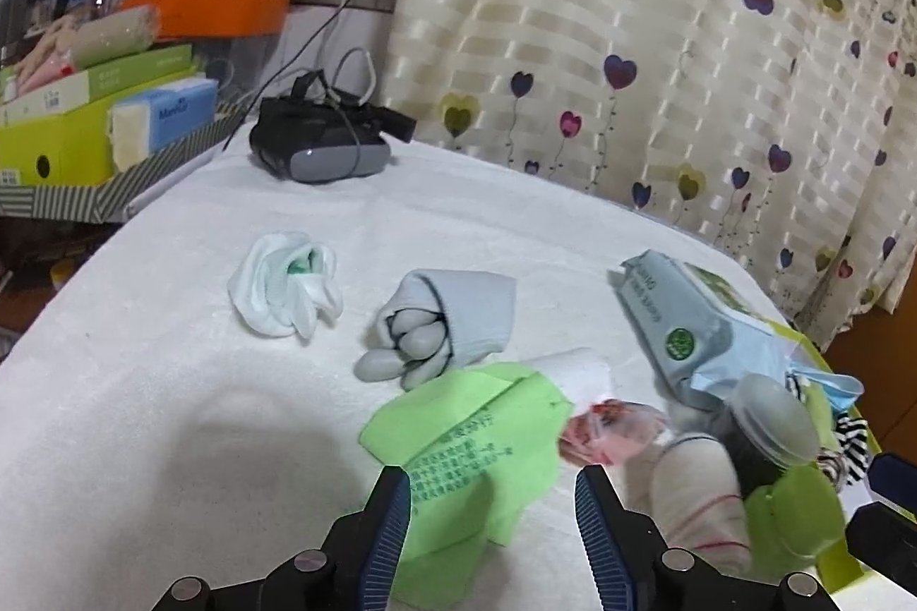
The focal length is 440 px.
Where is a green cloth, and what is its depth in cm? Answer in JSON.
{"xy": [474, 437], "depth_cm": 18.1}
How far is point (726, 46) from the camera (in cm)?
54.5
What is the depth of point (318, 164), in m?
0.353
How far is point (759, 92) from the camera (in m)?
0.581
